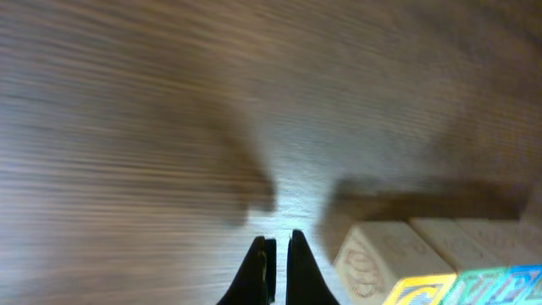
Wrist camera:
From this vantage point, how far off is point column 138, row 209? Measure in centimeters.
8.8

farther from camera: point column 341, row 25 or point column 472, row 180?
point column 472, row 180

Can you tell how much farther the camera is from point column 507, row 253 than from point column 69, row 43? Measure in centimeters.
6.2

Can you tell how far point column 526, row 278 is from the camera? Measure in centimeters.
12.4

How far from the camera would you say point column 193, row 128 is? Measure in centimeters.
8.0

How distant is point column 472, row 180 from point column 507, row 253? Measure in centimeters.
3.5

